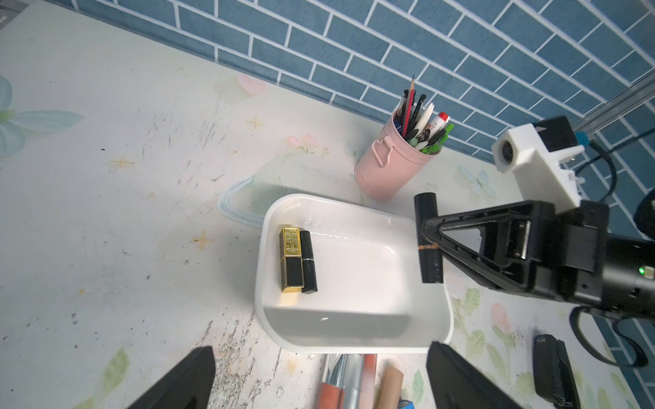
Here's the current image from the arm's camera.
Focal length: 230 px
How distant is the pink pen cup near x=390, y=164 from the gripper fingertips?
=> Approximately 314 mm.
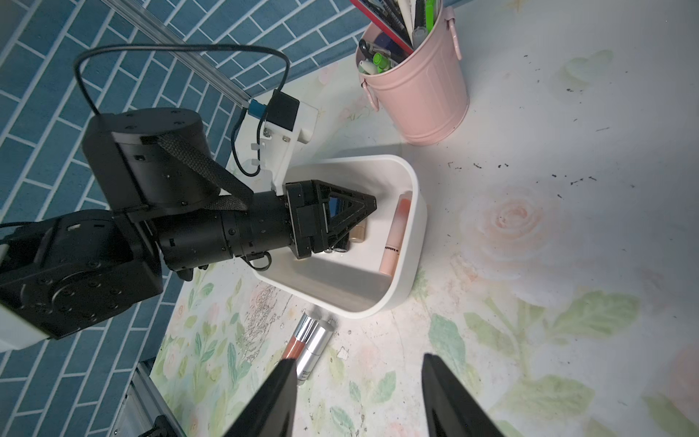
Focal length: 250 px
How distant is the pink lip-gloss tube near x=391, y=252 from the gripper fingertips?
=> Approximately 198 mm.
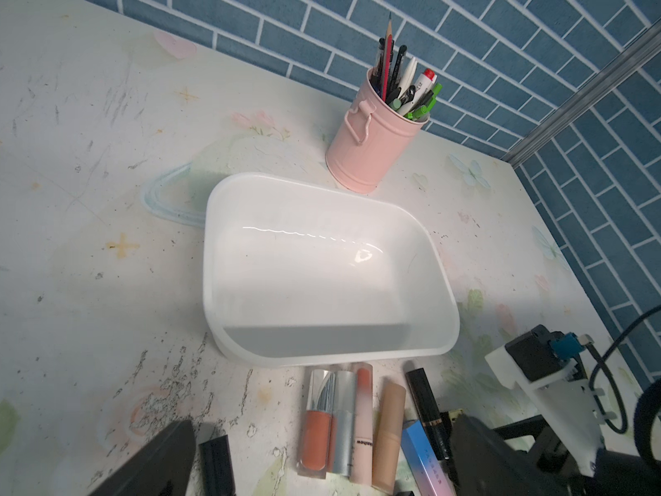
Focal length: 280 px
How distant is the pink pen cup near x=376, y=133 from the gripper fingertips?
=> Approximately 320 mm.
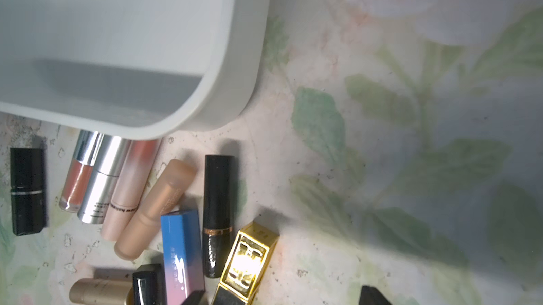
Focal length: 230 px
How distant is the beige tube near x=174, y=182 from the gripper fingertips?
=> Approximately 112 mm.
